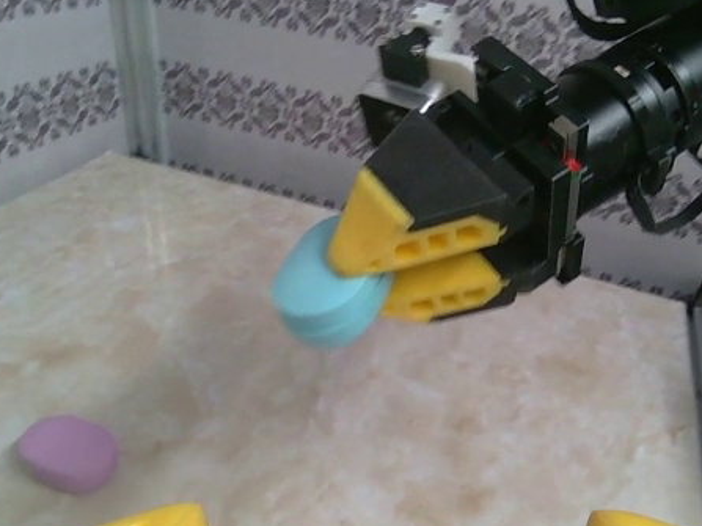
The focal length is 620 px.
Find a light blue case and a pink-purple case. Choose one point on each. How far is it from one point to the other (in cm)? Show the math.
Light blue case: at (322, 294), depth ≈ 23.5 cm
Pink-purple case: at (66, 456), depth ≈ 36.8 cm
Gap in the image plane ≈ 19.3 cm
Depth gap = 36.8 − 23.5 = 13.3 cm
Total distance = √(gap in the image plane² + depth gap²) = √(19.3² + 13.3²) = 23.4 cm
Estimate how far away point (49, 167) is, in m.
0.709
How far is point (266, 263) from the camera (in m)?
0.611
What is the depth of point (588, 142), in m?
0.233
